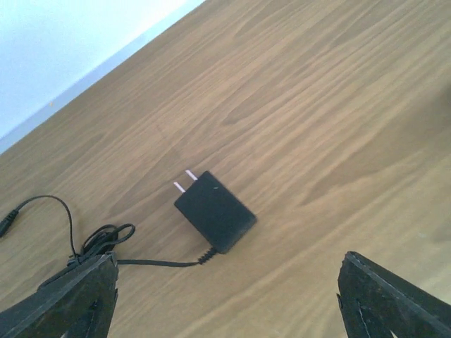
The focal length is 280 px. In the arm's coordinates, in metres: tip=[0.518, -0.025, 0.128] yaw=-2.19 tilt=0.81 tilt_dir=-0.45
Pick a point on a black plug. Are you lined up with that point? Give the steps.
Black plug: at (207, 204)
Where the gripper would land if it went straight down: (254, 271)
Gap right in the image: about -0.028 m
Gap up in the image: about 0.044 m
Image right, in the arm's axes = (cos(yaw), sin(yaw)) = (cos(-2.19), sin(-2.19)) = (-0.580, -0.814)
Image up, in the arm's axes = (-sin(yaw), cos(yaw)) = (0.814, -0.580)
Move = gap right * image right + gap up * image up = -0.028 * (-0.580, -0.814) + 0.044 * (0.814, -0.580) = (0.052, -0.003) m
New position = tip + move = (0.518, -0.025) + (0.052, -0.003) = (0.570, -0.028) m
Distance to move = sqrt(0.052^2 + (-0.003)^2) = 0.052 m
Lined up (within 0.02 m)? 0.052 >= 0.02, so no
